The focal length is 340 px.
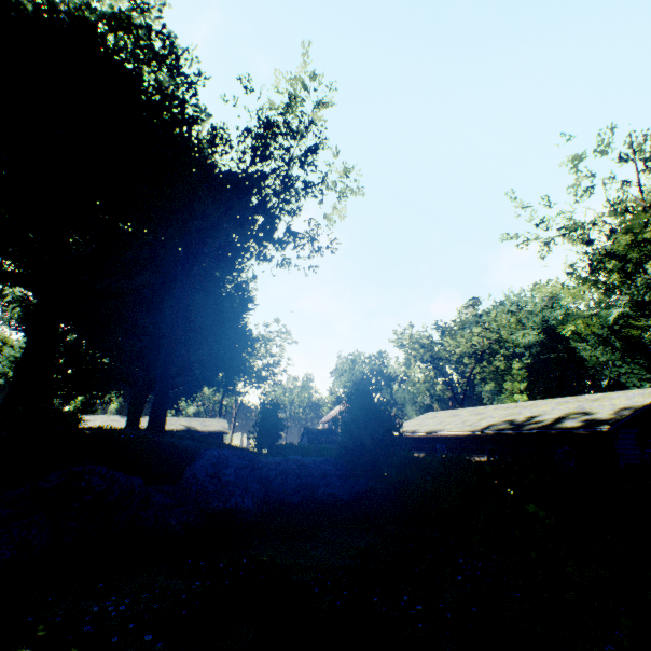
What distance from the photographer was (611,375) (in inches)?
2162

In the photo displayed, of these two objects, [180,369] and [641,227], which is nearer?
[641,227]

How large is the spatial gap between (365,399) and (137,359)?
1191 inches

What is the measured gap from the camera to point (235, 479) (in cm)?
1277

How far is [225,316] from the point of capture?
35.6 meters

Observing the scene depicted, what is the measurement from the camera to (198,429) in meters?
47.1

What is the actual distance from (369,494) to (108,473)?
1021 centimetres

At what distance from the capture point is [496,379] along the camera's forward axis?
77.3 metres

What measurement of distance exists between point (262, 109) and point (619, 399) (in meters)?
24.5

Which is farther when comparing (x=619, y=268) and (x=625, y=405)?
(x=619, y=268)

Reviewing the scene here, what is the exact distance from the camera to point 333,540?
1047 cm

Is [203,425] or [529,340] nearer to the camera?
[203,425]

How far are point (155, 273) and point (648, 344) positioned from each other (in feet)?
203

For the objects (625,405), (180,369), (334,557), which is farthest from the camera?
(180,369)

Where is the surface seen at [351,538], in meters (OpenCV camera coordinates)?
(0.81, 6.64, 10.72)

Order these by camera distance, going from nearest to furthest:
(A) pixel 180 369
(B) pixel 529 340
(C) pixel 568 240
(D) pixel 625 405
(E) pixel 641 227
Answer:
(D) pixel 625 405
(E) pixel 641 227
(C) pixel 568 240
(A) pixel 180 369
(B) pixel 529 340

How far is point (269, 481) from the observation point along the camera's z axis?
13363 mm

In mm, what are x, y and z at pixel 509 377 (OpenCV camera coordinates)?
(36651, 10509, 68824)

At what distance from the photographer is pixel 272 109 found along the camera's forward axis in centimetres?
1951

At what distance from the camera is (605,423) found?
628 inches

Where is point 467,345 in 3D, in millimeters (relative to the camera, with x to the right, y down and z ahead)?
(19119, 2739, 46608)

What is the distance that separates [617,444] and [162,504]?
19.7 meters

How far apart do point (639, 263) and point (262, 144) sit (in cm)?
2771
